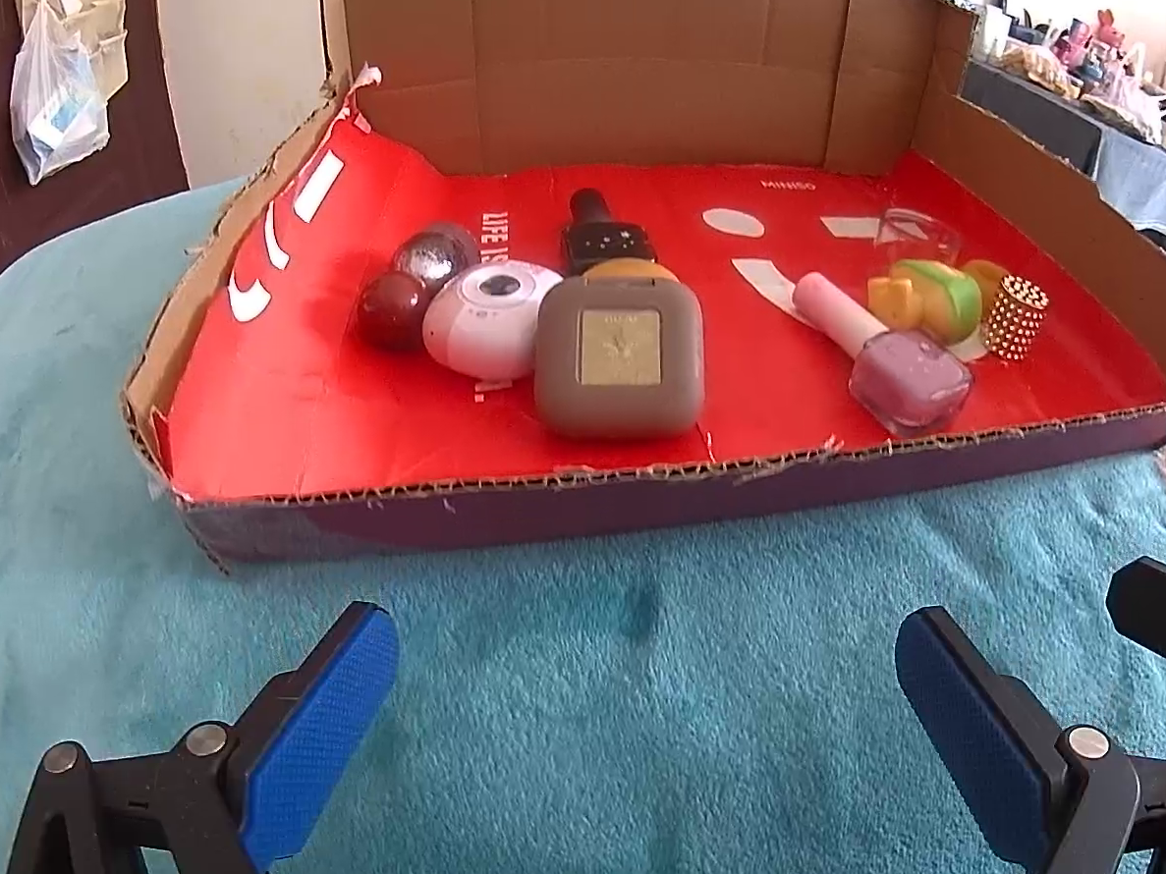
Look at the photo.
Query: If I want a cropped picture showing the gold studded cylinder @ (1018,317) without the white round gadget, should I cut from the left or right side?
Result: left
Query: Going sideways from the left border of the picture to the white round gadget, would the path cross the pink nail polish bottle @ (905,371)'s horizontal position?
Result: no
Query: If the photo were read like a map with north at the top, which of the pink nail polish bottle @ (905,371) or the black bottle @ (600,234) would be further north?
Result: the black bottle
